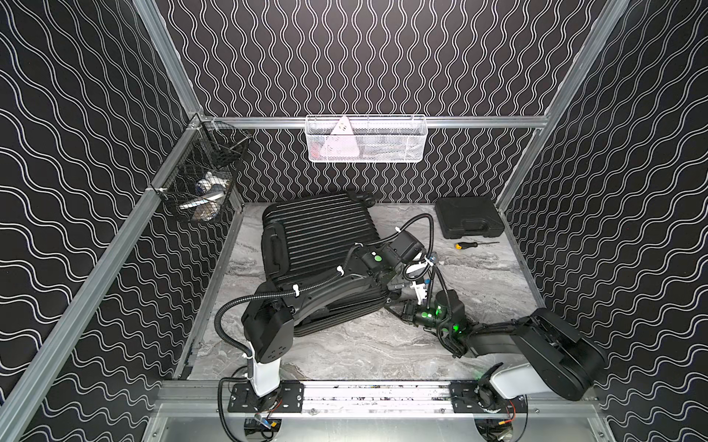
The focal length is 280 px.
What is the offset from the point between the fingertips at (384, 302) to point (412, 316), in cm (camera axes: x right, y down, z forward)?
7.0, 1.8, -8.0
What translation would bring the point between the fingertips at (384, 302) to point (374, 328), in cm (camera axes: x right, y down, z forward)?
-2.7, 9.5, 5.2
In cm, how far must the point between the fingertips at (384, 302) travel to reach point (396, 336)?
12.9
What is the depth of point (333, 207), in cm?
92.8
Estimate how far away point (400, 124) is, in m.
0.93
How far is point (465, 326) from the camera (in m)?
0.71
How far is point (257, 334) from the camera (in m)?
0.48
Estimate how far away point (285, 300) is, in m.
0.47
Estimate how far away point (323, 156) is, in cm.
91.7
